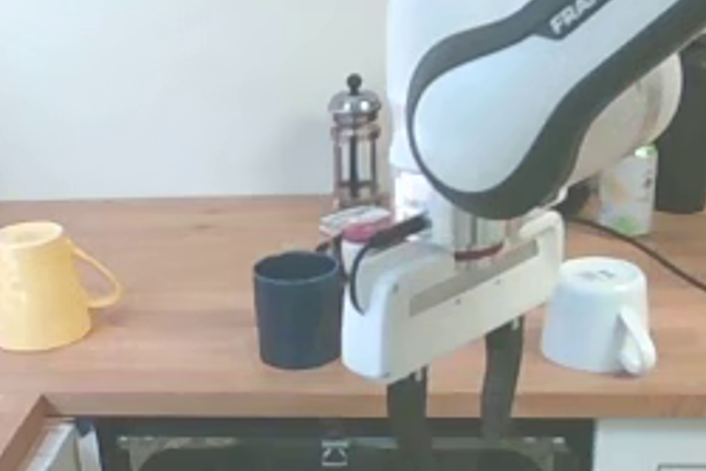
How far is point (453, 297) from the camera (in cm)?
74.7
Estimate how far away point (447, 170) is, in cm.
59.3
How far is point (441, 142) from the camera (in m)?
0.588
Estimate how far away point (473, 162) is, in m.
0.580
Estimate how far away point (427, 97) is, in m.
0.592
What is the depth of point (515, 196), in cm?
58.3
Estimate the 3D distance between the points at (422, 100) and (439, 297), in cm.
18.1
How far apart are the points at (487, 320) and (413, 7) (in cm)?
22.3
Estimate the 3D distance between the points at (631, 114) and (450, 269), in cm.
16.5
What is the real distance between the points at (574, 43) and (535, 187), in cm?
7.6
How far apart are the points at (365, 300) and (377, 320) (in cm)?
1.5
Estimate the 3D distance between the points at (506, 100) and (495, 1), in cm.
12.9
